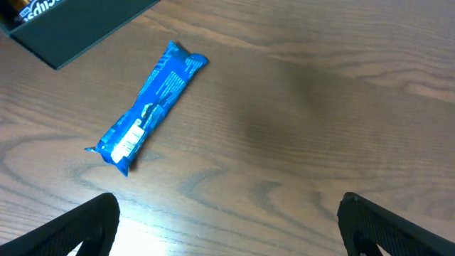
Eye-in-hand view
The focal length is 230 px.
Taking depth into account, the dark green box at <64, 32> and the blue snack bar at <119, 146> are 158 mm apart.
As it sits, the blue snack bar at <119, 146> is 47 mm tall.
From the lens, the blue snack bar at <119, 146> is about 267 mm away.
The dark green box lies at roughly 281 mm from the camera.
